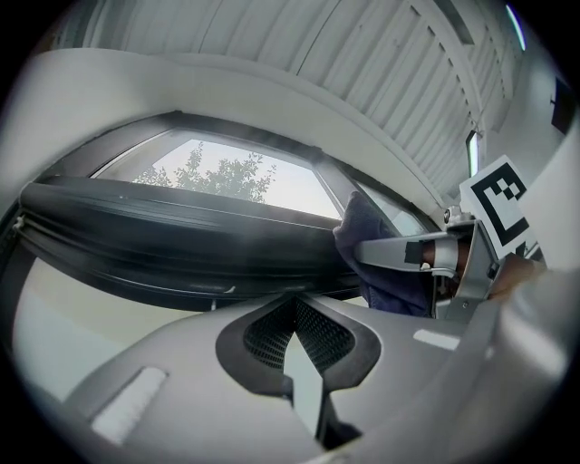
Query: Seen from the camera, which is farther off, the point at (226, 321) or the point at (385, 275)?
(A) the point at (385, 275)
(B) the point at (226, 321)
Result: (A) the point at (385, 275)
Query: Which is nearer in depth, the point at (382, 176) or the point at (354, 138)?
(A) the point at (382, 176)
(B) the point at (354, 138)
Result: (B) the point at (354, 138)
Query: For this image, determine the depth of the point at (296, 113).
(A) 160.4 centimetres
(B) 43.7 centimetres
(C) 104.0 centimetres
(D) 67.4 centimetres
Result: (D) 67.4 centimetres
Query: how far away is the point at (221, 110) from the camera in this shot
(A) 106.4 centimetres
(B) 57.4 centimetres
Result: (B) 57.4 centimetres
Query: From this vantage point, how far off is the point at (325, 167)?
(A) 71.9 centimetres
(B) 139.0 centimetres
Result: (A) 71.9 centimetres
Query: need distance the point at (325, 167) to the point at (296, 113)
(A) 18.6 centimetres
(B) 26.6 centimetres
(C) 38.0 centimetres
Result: (C) 38.0 centimetres
